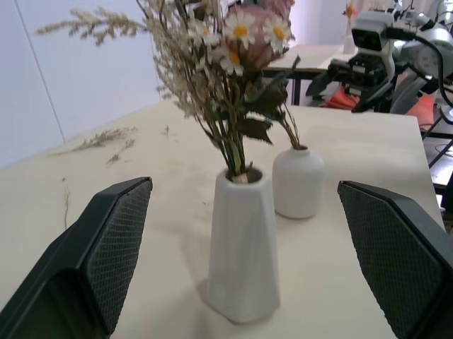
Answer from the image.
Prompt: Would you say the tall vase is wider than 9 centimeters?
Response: nope

